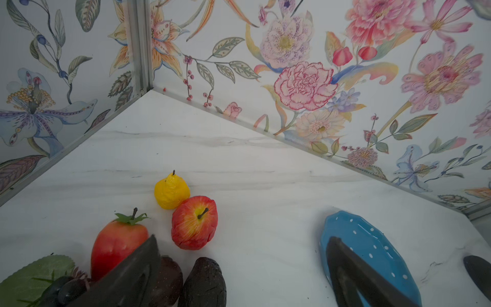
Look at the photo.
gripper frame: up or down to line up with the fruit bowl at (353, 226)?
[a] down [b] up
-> a
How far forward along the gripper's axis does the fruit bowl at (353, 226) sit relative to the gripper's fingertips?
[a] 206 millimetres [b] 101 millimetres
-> a
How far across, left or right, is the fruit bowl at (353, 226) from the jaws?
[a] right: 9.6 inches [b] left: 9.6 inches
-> a
